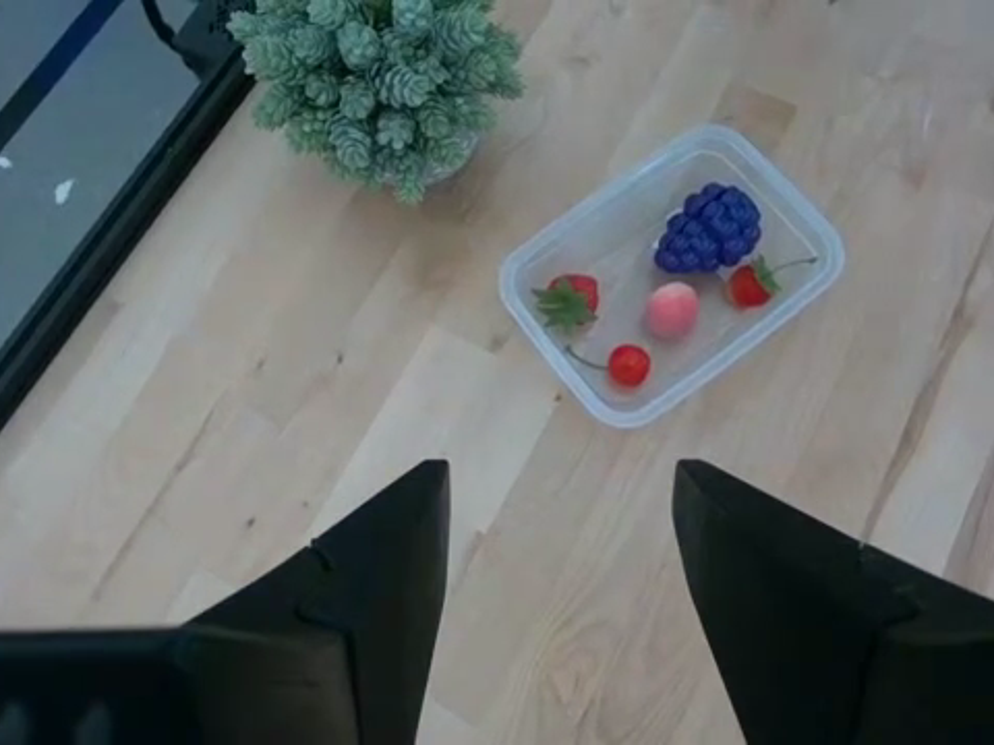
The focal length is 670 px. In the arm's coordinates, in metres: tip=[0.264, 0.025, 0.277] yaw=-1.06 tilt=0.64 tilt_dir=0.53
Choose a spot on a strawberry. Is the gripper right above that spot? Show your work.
Strawberry: at (568, 301)
Where the gripper would land: (535, 555)
Offset right in the picture ≈ 0.021 m
Offset up in the picture ≈ 0.143 m
Picture right, in the arm's axes = (cos(yaw), sin(yaw)) = (cos(-1.06), sin(-1.06)) = (0.489, -0.872)
Picture up, in the arm's axes = (-sin(yaw), cos(yaw)) = (0.872, 0.489)
Move = offset right × picture right + offset up × picture up = 0.021 × (0.489, -0.872) + 0.143 × (0.872, 0.489) = (0.135, 0.052) m
New position = tip + move = (0.264, 0.025) + (0.135, 0.052) = (0.399, 0.077) m
Distance to move = √(0.135² + 0.052²) = 0.145 m
Lined up (within 0.02 m)? 0.145 ≥ 0.02, so no
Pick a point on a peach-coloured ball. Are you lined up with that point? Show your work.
Peach-coloured ball: at (674, 301)
Where the gripper would land: (535, 555)
Offset right in the picture ≈ 0.082 m
Offset up in the picture ≈ 0.143 m
Picture right, in the arm's axes = (cos(yaw), sin(yaw)) = (cos(-1.06), sin(-1.06)) = (0.489, -0.872)
Picture up, in the arm's axes = (-sin(yaw), cos(yaw)) = (0.872, 0.489)
Move = offset right × picture right + offset up × picture up = 0.082 × (0.489, -0.872) + 0.143 × (0.872, 0.489) = (0.165, -0.002) m
New position = tip + move = (0.264, 0.025) + (0.165, -0.002) = (0.429, 0.023) m
Distance to move = √(0.165² + (-0.002)²) = 0.165 m
Lined up (within 0.02 m)? 0.165 ≥ 0.02, so no
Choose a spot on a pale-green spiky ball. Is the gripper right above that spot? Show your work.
Pale-green spiky ball: at (384, 71)
Where the gripper would land: (535, 555)
Offset right in the picture ≈ -0.074 m
Offset up in the picture ≈ 0.232 m
Picture right, in the arm's axes = (cos(yaw), sin(yaw)) = (cos(-1.06), sin(-1.06)) = (0.489, -0.872)
Picture up, in the arm's axes = (-sin(yaw), cos(yaw)) = (0.872, 0.489)
Move = offset right × picture right + offset up × picture up = -0.074 × (0.489, -0.872) + 0.232 × (0.872, 0.489) = (0.166, 0.178) m
New position = tip + move = (0.264, 0.025) + (0.166, 0.178) = (0.430, 0.203) m
Distance to move = √(0.166² + 0.178²) = 0.243 m
Lined up (within 0.02 m)? 0.243 ≥ 0.02, so no
